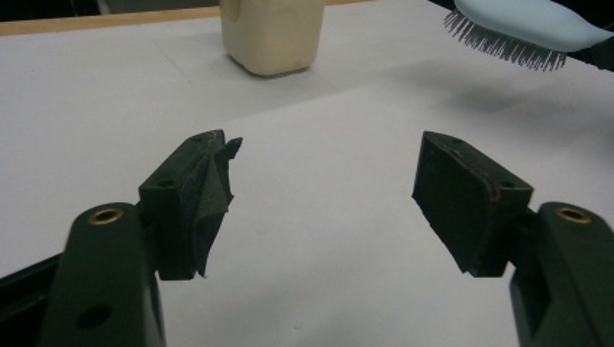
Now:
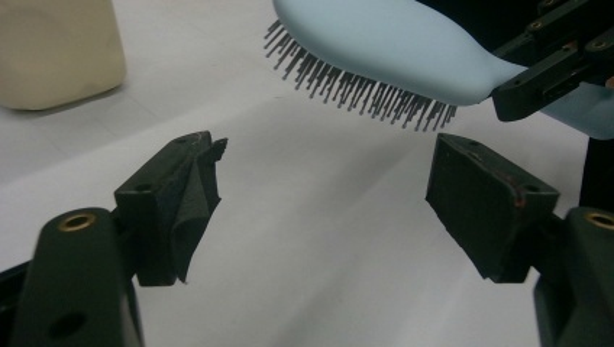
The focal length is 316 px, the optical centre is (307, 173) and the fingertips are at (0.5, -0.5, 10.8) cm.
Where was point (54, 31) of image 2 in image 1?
[294, 21]
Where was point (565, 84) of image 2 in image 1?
out of view
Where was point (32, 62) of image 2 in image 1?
[277, 41]
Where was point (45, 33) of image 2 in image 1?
[290, 23]
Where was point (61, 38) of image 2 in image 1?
[296, 27]
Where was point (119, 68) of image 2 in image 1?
[315, 53]
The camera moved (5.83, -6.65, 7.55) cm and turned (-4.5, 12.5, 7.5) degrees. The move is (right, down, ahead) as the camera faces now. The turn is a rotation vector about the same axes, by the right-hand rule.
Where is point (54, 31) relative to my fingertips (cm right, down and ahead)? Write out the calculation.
Match in image 1: (294, 21)
Lens distortion: small
With the camera's turn undone = (294, 21) rotated by (4.5, -12.5, -7.5) degrees = (198, -10)
Shift in x = 198 − 54 = 144 px
Pixels from centre = 198 − 307 = -109 px
Depth = (focal length × move right − pixels from centre × move ahead) ÷ shift = (316 × 5.83 − (-109) × 7.55) ÷ 144 = (1842.28 − (-822.95)) ÷ 144 = 2665.23 ÷ 144 = 18.5 cm
Right of the camera ≈ -15.0 cm
Down from the camera ≈ -8.5 cm
From the fingertips = (right, down, depth) − fingertips = (-15.0, -8.5, 18.5) − (0.5, -0.5, 10.8) = (-15.5, -8.0, 7.7) cm
Would the fingertips close on that exact spot? no
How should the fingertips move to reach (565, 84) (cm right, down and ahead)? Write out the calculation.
Match in image 1: out of view, so can't triangulate
Depth by eye ≈ 15.9 cm
Right of the camera ≈ 13.2 cm
Down from the camera ≈ -4.6 cm
From the fingertips = (right, down, depth) − fingertips = (13.2, -4.6, 15.9) − (0.5, -0.5, 10.8) = (12.7, -4.1, 5.1) cm
Would the fingertips close on that exact spot? no
